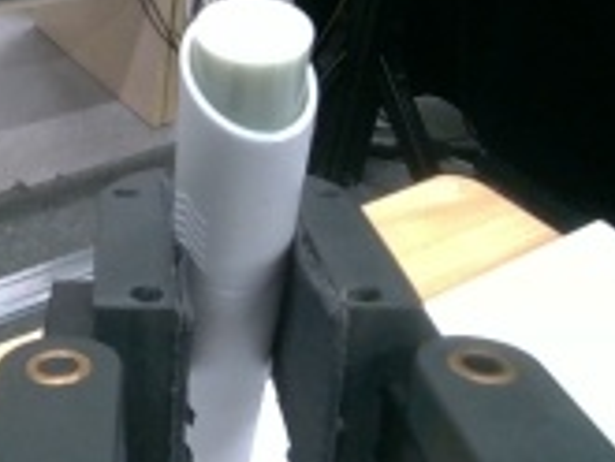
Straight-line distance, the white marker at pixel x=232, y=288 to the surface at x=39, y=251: 52.2 inches.
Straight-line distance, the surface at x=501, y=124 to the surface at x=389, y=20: 12.2 inches.
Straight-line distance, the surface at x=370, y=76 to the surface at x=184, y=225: 55.7 inches.
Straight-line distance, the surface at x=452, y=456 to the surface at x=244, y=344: 1.5 inches.
